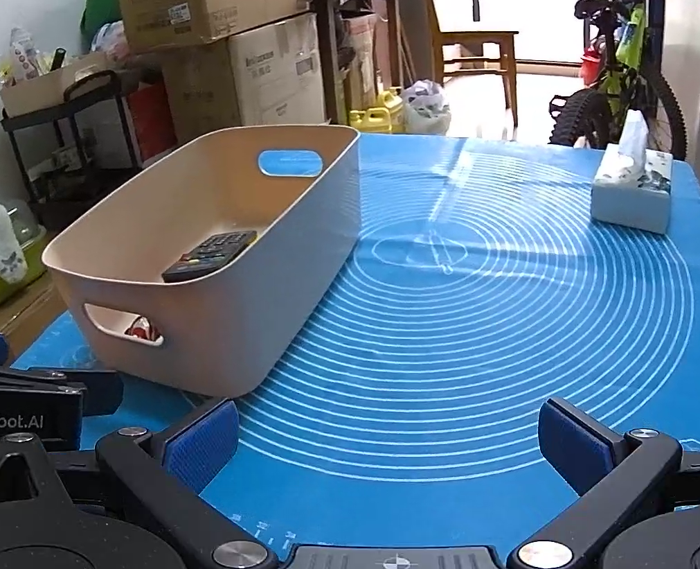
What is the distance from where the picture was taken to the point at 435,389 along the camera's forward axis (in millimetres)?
364

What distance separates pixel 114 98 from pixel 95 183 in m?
0.219

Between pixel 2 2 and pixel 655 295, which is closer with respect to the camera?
pixel 655 295

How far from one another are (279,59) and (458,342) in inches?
42.68

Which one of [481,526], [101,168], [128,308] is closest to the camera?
[481,526]

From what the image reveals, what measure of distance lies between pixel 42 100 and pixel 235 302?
1.051 m

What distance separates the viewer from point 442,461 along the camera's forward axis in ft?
1.025

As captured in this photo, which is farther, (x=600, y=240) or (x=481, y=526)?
(x=600, y=240)

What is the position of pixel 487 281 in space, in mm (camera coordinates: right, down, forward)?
(126, -3, 465)

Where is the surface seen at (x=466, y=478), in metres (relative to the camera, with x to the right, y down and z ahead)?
(0.070, 0.120, 0.299)

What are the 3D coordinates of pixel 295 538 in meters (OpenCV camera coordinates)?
(-0.034, 0.149, 0.279)

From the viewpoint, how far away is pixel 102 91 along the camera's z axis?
1.095 m

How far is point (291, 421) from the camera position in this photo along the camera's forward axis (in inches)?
14.07

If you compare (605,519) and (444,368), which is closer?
(605,519)

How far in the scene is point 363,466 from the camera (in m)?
0.317

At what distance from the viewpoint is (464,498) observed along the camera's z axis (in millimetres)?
287

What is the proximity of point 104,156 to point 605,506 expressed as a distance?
1.494m

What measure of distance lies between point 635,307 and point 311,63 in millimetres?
1226

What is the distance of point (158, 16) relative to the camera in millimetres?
1011

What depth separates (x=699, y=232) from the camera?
489 mm

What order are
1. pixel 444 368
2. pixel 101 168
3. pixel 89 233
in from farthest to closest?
pixel 101 168, pixel 89 233, pixel 444 368

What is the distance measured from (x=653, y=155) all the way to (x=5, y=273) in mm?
1181

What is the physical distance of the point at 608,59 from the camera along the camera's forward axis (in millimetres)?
998
